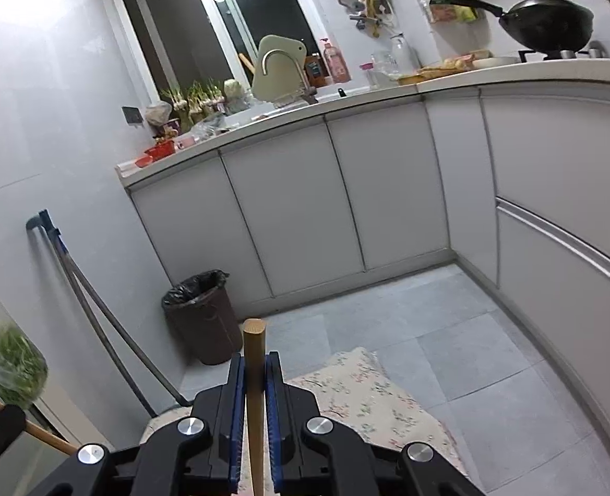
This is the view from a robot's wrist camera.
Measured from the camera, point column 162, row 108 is 1.50m away.
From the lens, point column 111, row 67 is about 1.24m away.
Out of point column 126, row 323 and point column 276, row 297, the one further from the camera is point column 276, row 297.
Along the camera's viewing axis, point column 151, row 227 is 1.20m out.
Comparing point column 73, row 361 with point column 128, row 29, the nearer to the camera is point column 73, row 361.
